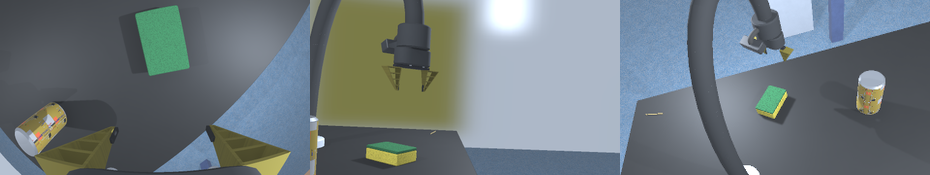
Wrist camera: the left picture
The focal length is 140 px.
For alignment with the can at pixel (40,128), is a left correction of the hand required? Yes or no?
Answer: Yes.
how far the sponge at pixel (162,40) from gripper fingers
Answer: About 141mm straight-line.
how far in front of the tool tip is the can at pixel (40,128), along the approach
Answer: The can at pixel (40,128) is 77mm ahead.
